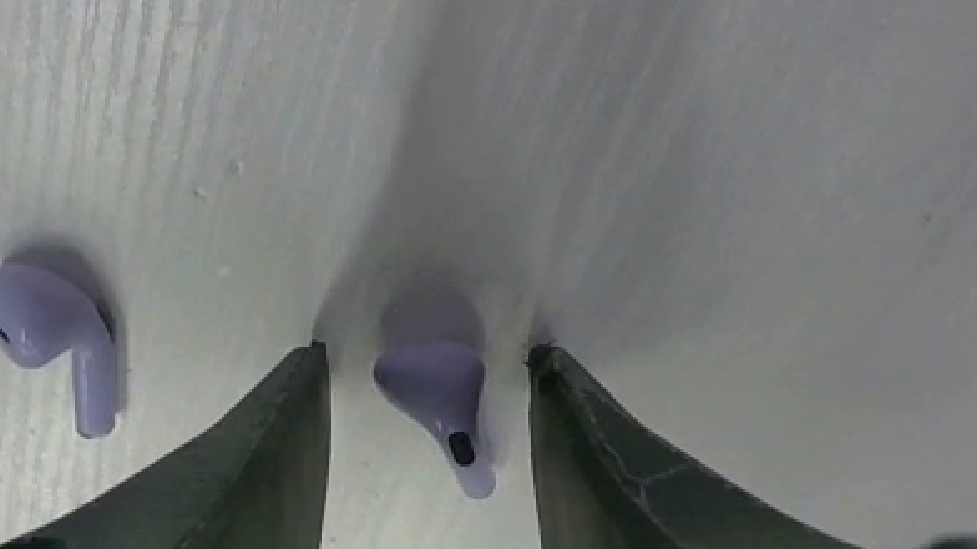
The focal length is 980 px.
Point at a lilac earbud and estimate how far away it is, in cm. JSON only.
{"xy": [38, 313], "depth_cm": 13.8}
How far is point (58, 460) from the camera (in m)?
0.166
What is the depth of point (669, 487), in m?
0.091
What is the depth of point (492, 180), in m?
0.135
